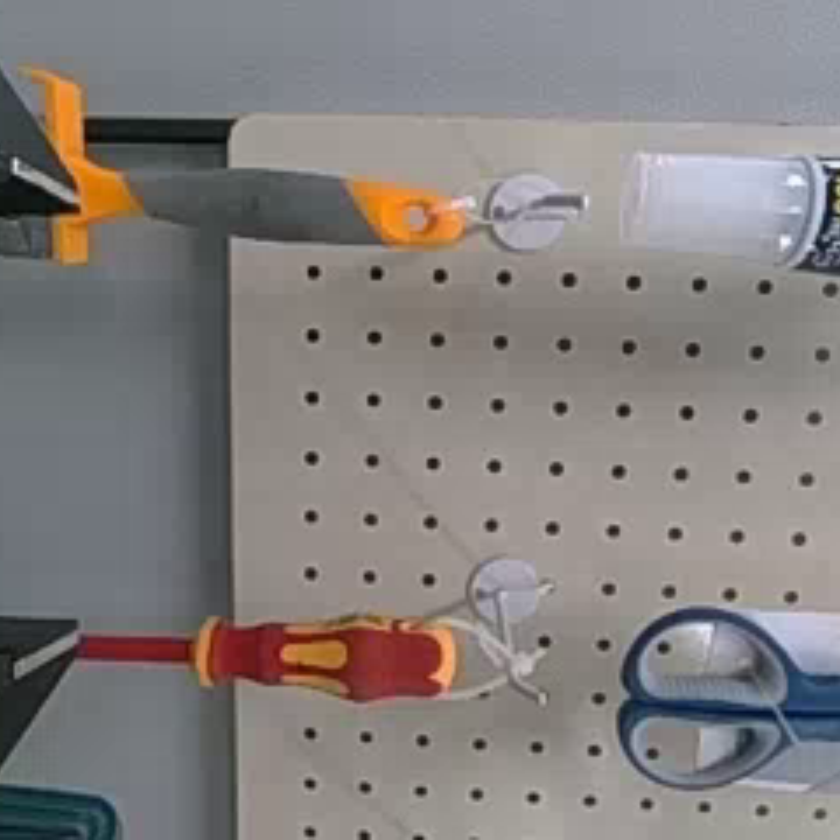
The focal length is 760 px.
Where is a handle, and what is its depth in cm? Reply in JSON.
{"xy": [365, 656], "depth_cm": 27.8}
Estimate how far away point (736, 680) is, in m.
0.29
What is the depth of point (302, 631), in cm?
28.7
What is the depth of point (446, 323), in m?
0.35
